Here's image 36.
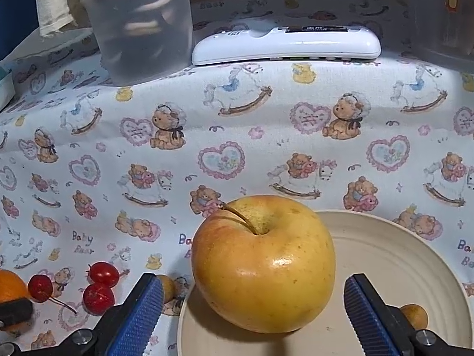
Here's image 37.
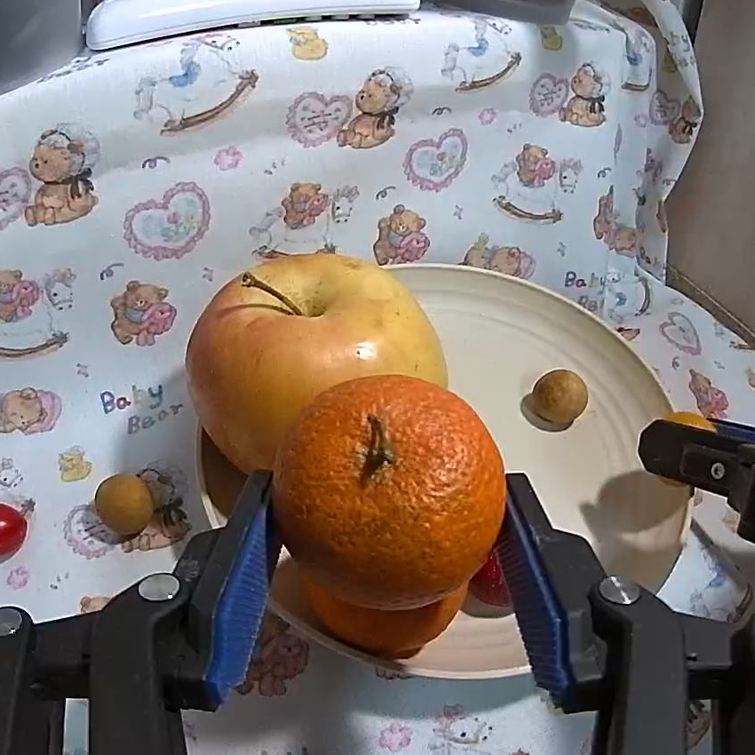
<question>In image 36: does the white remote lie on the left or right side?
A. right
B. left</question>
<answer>A. right</answer>
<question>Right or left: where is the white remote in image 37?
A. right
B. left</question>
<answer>B. left</answer>
